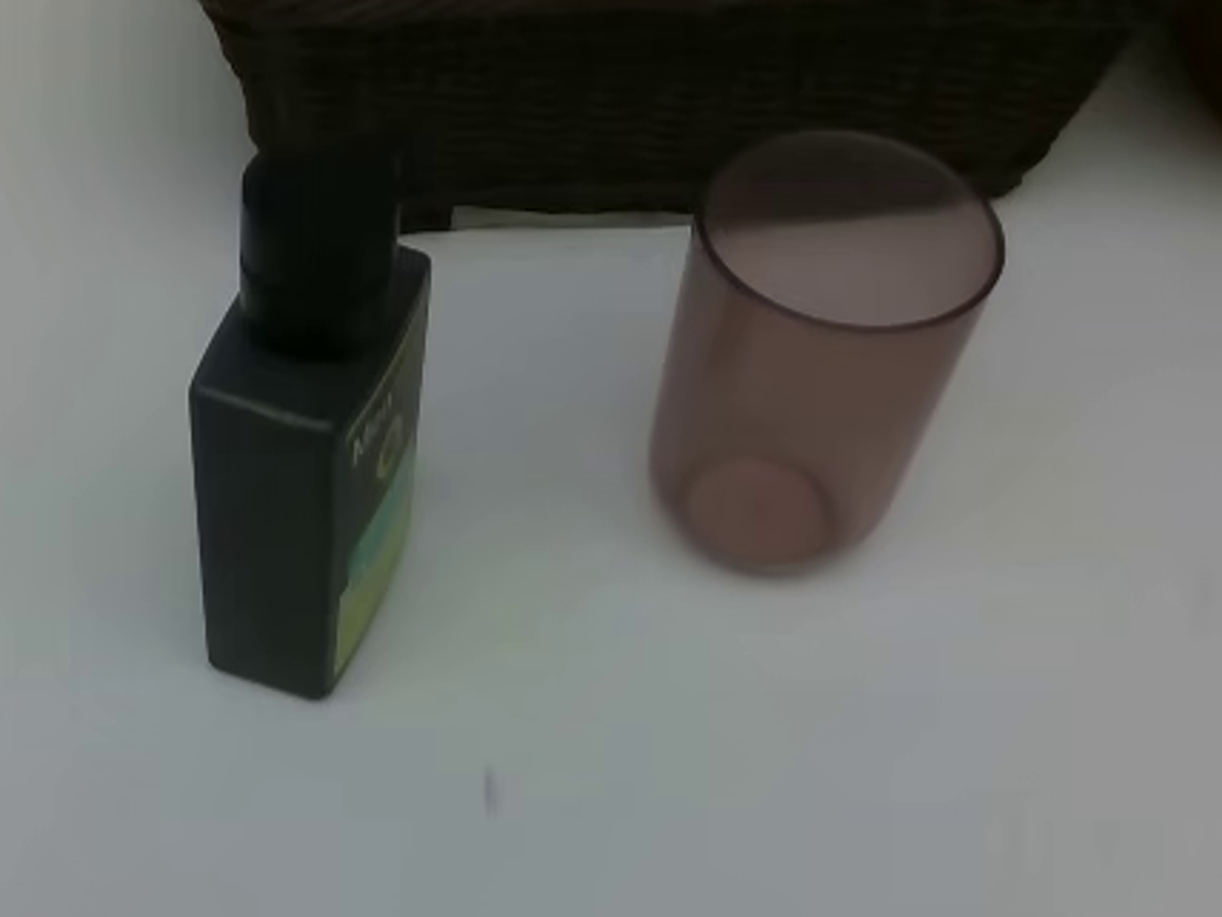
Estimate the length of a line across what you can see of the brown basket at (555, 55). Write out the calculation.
Real size ≈ 24.0 cm
Opposite edges: (235, 67), (1106, 67)
Apparent size = 1106 - 235 = 871 px
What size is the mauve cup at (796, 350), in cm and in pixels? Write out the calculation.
Real size ≈ 10.8 cm
Opposite edges: (701, 549), (895, 144)
Apparent size = √((895 - 701)² + (549 - 144)²) = 449 px
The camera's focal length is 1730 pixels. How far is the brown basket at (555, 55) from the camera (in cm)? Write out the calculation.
Distance from the camera = focal length × real size / apparent size = 1730 × 24.0 / 871 = 47.7 cm
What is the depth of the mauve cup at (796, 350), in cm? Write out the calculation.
Distance from the camera = focal length × real size / apparent size = 1730 × 10.8 / 449 = 41.6 cm
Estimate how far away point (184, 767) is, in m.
0.411
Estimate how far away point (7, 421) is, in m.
0.479
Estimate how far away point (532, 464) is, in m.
0.475
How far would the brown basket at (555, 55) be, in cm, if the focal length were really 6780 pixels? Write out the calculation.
Distance from the camera = focal length × real size / apparent size = 6780 × 24.0 / 871 = 186.8 cm
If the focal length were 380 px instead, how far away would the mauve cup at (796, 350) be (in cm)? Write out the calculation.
Distance from the camera = focal length × real size / apparent size = 380 × 10.8 / 449 = 9.1 cm
